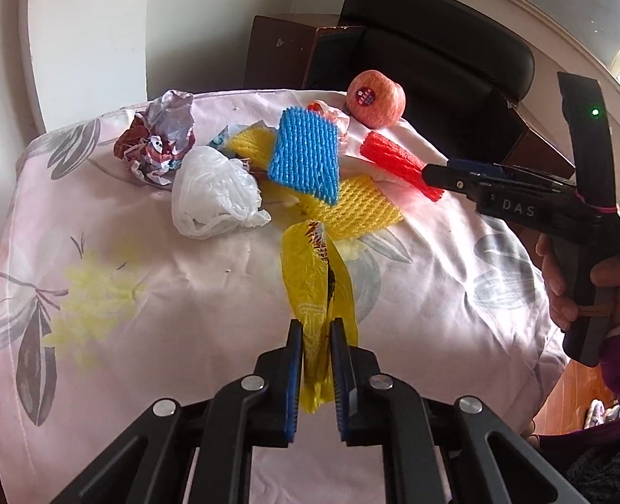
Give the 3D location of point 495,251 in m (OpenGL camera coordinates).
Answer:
(0.197, 0.001, -0.261)

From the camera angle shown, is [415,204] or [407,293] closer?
[407,293]

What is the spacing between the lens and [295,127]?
0.220m

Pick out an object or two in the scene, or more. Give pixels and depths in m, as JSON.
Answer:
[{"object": "yellow snack wrapper", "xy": [317, 279], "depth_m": 0.128}, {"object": "crumpled foil wrapper", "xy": [155, 139], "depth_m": 0.198}]

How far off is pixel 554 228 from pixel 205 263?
221mm

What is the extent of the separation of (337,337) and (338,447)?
0.263ft

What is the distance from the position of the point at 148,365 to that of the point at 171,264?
2.78 inches

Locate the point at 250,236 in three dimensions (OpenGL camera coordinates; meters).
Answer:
(-0.044, 0.012, -0.209)

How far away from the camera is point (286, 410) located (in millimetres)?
72

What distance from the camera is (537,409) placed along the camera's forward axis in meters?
0.158

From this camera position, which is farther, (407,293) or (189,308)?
(407,293)

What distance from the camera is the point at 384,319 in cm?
19.1

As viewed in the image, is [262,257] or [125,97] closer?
[262,257]

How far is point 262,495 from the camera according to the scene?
107 mm

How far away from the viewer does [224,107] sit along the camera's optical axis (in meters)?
0.297

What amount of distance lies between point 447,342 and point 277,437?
0.166 meters

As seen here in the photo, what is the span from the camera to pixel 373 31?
32.41 inches

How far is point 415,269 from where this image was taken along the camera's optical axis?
0.225 m
